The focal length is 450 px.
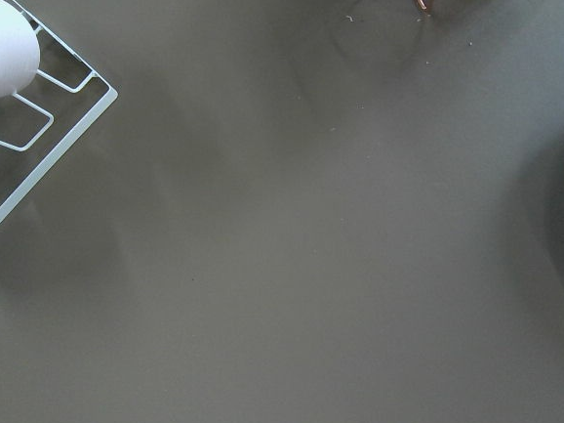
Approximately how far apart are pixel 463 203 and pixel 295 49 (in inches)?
7.92

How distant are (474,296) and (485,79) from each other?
0.184 meters

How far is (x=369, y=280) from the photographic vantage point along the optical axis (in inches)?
14.77

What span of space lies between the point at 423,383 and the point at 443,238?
11.6cm

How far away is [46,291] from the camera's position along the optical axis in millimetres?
405

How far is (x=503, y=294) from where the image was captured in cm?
36.2

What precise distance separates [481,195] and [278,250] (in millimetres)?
174

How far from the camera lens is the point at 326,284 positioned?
14.90 inches

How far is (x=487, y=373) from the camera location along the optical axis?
353 millimetres

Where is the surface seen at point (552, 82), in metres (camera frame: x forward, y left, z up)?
(0.386, -0.228, 0.109)

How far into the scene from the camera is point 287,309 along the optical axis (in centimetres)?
37.9

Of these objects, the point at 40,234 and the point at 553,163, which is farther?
the point at 40,234

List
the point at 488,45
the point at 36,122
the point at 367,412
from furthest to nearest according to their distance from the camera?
the point at 36,122 > the point at 488,45 > the point at 367,412

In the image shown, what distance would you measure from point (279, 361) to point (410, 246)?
0.144m

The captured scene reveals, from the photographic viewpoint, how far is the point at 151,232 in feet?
1.323

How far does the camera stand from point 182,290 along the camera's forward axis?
39.1cm

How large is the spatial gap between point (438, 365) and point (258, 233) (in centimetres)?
18.1

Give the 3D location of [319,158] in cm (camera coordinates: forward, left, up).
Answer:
(39.7, -3.3, 4.6)

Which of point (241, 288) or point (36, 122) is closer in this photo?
point (241, 288)

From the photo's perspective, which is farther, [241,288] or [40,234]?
[40,234]

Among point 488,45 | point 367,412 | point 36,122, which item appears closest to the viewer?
point 367,412

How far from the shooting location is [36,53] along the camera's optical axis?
13.79 inches

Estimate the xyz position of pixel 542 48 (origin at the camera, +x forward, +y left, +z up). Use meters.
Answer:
(0.391, -0.223, 0.140)
